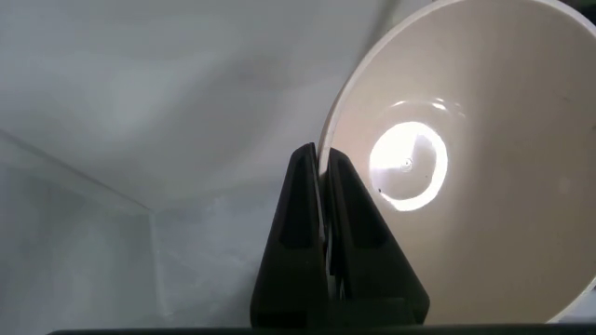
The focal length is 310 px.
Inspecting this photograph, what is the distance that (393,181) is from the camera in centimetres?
18.5

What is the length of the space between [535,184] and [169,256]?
765mm

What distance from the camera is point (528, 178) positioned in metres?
0.172

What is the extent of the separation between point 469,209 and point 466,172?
2.3 centimetres

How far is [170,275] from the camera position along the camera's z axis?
0.744m

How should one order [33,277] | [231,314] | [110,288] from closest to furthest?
[33,277], [110,288], [231,314]

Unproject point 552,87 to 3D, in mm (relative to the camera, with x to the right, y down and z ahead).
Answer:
(127, -42, 149)

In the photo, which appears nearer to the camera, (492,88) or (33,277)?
(492,88)

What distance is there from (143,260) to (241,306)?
0.259 m

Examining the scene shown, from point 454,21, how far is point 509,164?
0.309 ft

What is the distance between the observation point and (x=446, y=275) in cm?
17.0

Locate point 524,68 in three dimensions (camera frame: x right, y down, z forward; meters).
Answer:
(0.114, -0.052, 0.151)

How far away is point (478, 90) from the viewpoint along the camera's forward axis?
0.168 meters

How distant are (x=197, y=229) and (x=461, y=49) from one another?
2.415 feet

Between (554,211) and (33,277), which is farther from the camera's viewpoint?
(33,277)

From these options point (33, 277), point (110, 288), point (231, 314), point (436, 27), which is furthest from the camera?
point (231, 314)

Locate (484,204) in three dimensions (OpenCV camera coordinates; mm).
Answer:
(114, 20, 184)

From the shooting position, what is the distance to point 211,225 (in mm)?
777

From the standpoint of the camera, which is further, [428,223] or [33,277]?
[33,277]

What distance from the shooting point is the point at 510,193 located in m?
0.178

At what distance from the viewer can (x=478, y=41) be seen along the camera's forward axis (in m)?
0.146

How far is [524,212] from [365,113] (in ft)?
0.357

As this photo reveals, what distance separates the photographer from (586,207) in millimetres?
150
